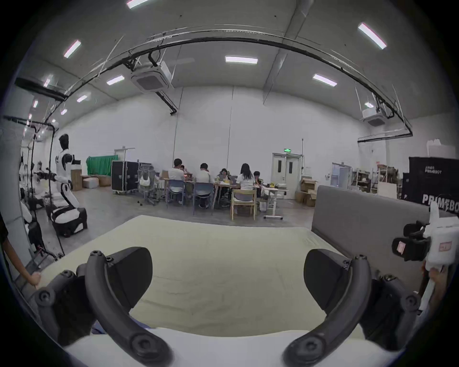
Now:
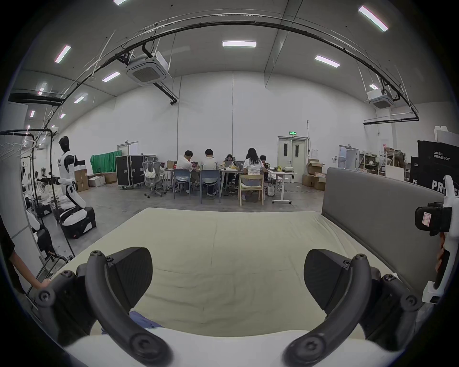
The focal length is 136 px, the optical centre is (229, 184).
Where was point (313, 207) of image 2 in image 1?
[303, 224]
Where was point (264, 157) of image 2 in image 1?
[258, 173]
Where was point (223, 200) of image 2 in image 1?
[215, 213]
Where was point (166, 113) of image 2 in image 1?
[165, 122]
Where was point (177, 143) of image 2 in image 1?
[173, 154]
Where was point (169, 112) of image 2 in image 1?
[168, 122]
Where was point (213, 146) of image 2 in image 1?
[209, 159]
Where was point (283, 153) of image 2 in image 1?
[277, 170]
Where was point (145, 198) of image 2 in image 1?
[138, 206]
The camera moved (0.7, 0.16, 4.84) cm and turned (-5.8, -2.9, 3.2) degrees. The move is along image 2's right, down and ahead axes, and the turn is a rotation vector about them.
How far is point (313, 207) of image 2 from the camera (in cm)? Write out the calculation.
Same point in image 1: (303, 224)
Lens distortion: too large to triangulate
Depth ≈ 285.2 cm
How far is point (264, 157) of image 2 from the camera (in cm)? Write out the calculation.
Same point in image 1: (258, 173)
Lens distortion: small
Without the rotation = (258, 173) rotated by (5.8, 2.9, -3.2) degrees = (265, 157)
Disparity in x = 265 − 264 = 1 px, too small to triangulate
Depth ≈ 447.0 cm
